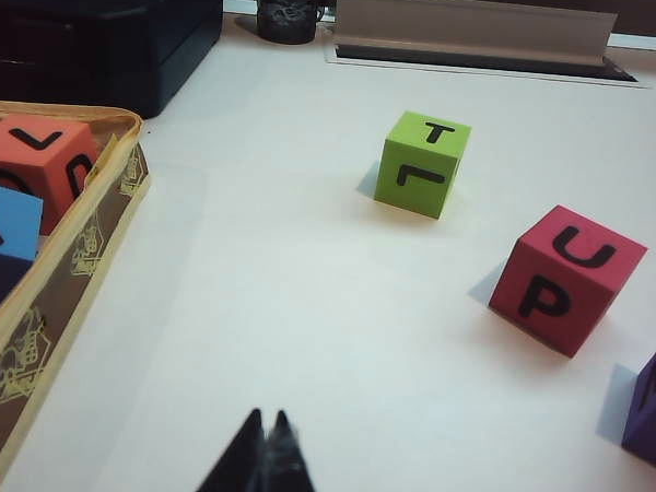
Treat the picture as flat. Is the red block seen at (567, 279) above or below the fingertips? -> above
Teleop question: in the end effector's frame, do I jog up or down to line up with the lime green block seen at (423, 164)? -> down
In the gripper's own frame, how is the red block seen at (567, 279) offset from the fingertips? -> right: 13.3 cm / down: 6.1 cm / forward: 14.1 cm
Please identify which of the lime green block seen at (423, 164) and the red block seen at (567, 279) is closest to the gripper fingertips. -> the red block
